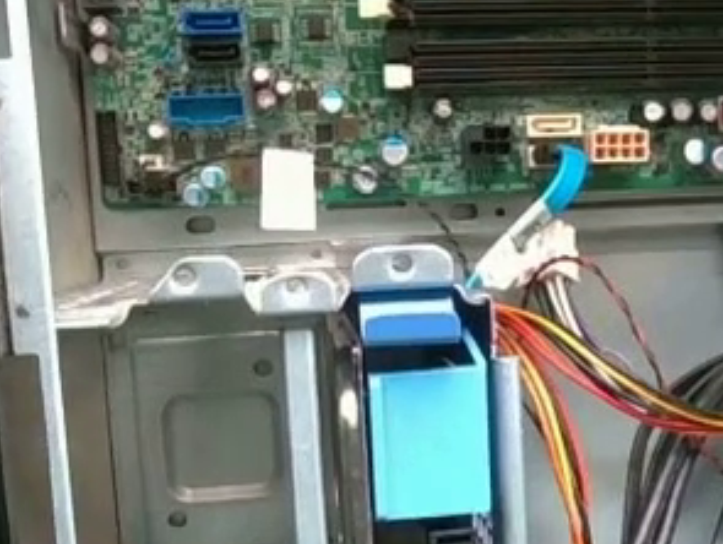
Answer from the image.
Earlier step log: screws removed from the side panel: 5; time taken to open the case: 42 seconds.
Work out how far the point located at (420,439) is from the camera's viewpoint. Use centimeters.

16.9 centimetres

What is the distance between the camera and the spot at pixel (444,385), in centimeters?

16.9 centimetres

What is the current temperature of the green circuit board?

Cannot be determined from the photo.

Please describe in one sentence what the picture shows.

The picture shows the inside of a computer case, with part of a green circuit board at the top, a blue plastic part in a metal bay below it, and bundles of cables on the right.

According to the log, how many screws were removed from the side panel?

5 screws.

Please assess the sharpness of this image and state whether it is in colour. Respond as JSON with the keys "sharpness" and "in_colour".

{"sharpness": "somewhat soft", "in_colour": true}

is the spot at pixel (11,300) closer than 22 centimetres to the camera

yes

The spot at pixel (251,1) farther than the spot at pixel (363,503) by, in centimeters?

12.9 centimetres

